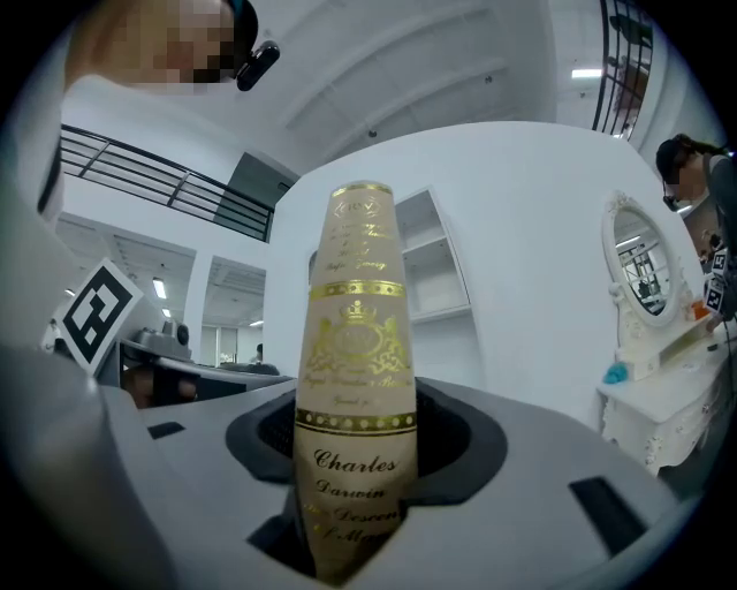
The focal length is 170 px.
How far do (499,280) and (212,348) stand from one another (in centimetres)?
713.1

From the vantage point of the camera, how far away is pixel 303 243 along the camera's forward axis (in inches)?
70.58

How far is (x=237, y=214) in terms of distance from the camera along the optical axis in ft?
7.453

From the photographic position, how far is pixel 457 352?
797mm

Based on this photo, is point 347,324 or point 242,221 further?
point 242,221

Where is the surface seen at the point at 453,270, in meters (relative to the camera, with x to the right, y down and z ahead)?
(0.464, -0.120, 0.885)

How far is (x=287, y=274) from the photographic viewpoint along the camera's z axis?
185.3 centimetres

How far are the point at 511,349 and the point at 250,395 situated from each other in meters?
0.945

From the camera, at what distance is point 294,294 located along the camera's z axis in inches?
66.05

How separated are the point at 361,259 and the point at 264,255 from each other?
105.48 inches

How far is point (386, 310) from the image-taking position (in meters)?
0.085

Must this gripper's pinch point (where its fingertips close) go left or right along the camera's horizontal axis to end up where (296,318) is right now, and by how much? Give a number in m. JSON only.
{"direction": "left", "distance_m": 0.667}

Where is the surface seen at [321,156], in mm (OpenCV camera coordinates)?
(-1099, -3267, 3476)

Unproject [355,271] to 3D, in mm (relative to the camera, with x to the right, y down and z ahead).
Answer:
(-7, -11, 91)

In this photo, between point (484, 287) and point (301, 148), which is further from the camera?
point (301, 148)

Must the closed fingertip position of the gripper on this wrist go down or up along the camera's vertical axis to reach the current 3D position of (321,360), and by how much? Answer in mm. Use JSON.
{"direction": "up", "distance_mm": 23}

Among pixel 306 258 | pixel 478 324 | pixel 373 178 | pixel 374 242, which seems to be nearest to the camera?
pixel 374 242

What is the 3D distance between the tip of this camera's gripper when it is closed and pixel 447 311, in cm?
63.3

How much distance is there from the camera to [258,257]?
2.189m

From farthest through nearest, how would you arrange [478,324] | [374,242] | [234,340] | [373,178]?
[234,340], [373,178], [478,324], [374,242]

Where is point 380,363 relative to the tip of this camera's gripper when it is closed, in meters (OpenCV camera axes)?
(0.013, -0.021, -0.032)

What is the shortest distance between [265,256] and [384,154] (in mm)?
2013

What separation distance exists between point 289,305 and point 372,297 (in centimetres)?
180.3

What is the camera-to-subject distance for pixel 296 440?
0.222ft

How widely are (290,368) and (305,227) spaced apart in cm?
149.5

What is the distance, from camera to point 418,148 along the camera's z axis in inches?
46.86

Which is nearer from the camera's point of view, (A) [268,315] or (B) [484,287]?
(B) [484,287]
